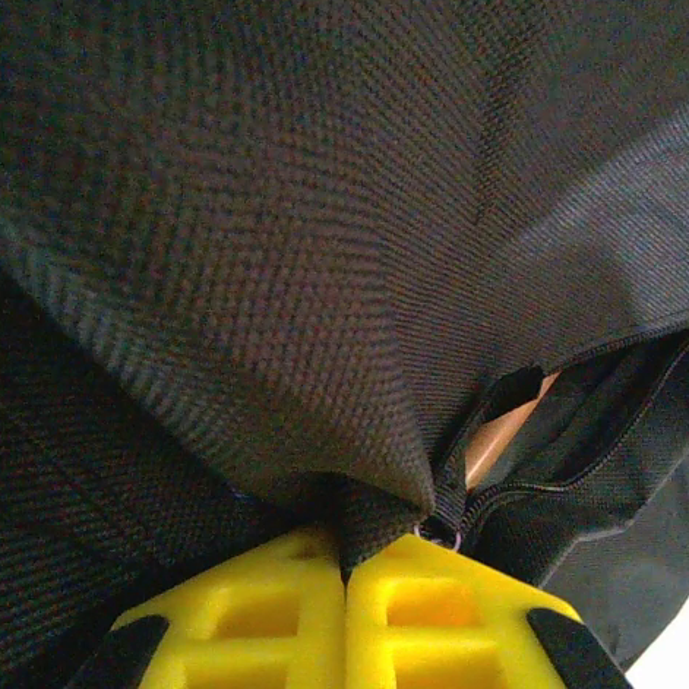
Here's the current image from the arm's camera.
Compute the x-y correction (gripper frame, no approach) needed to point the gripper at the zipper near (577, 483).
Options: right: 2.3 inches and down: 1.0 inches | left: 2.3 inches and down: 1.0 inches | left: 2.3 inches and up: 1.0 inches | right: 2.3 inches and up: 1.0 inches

right: 2.3 inches and down: 1.0 inches

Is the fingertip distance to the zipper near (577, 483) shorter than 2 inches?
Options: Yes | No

No

